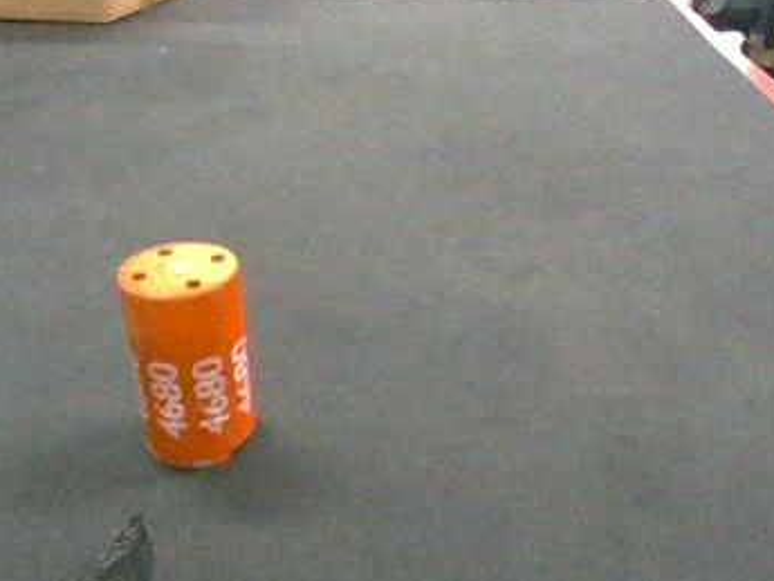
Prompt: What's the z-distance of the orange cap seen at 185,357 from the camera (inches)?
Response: The depth of the orange cap seen at 185,357 is 13.3 inches.

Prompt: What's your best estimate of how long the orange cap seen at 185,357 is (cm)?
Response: Judging from the image, the orange cap seen at 185,357 is about 9.0 centimetres long.

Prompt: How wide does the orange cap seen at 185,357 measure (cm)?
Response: The breadth of the orange cap seen at 185,357 is about 4.3 centimetres.

